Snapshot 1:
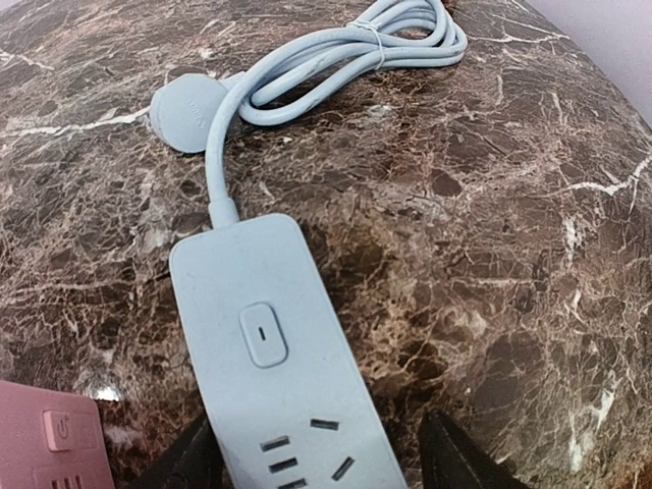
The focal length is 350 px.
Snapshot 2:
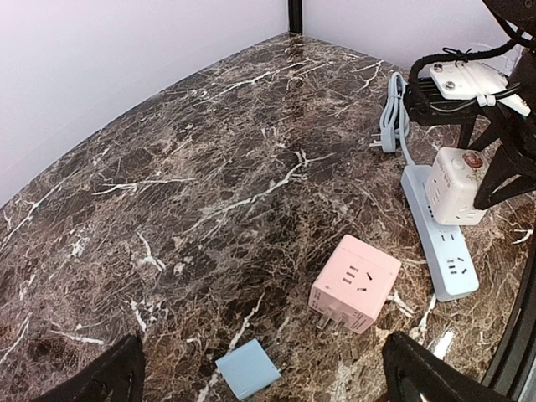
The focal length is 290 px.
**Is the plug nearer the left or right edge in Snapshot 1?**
Left

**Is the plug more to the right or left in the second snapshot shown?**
Right

